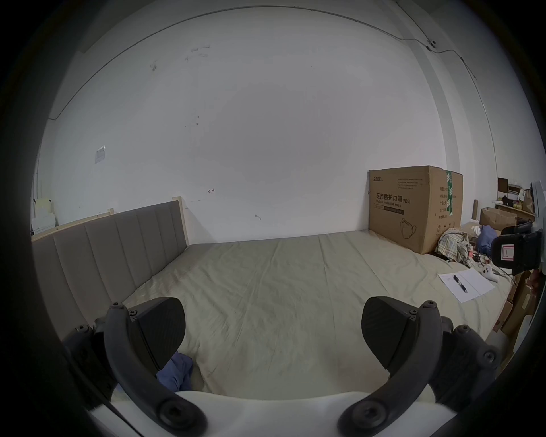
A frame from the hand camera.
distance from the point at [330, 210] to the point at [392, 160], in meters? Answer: 0.767 m.
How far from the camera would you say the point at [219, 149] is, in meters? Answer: 1.069 m.
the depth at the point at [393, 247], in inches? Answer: 31.1 in.
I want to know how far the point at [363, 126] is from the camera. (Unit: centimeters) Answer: 105.3 cm.
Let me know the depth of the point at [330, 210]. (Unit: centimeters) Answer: 119.7 cm.
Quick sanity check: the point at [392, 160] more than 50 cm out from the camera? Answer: Yes.
